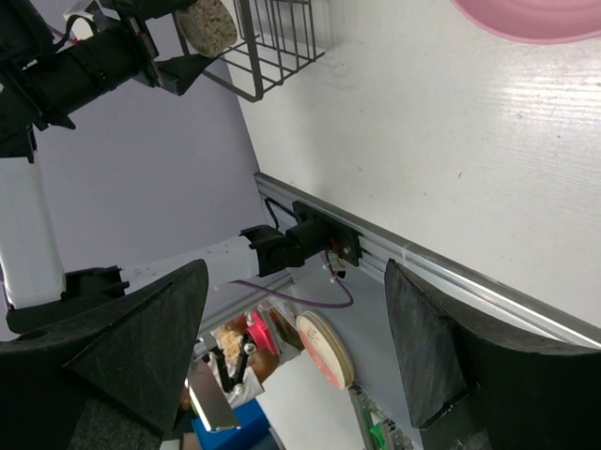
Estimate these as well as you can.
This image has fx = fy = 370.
fingertips—the pink plate at (524, 21) distance, in inches?
8.8

